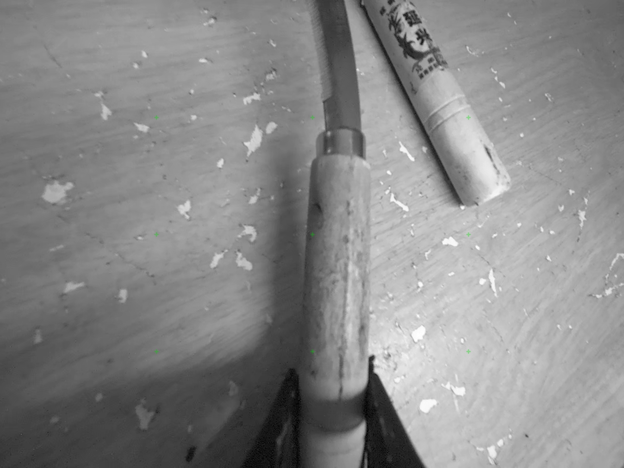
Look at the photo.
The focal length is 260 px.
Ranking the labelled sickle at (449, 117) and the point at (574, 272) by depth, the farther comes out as the point at (574, 272).
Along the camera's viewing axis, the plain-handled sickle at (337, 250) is 84 millimeters out.
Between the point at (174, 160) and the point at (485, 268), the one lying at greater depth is the point at (485, 268).
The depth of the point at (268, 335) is 105 millimeters.
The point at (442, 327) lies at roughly 126 millimeters from the camera.
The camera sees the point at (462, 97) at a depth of 129 millimeters.
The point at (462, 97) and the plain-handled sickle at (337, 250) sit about 107 millimeters from each other.
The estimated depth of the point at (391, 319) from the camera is 120 millimeters.
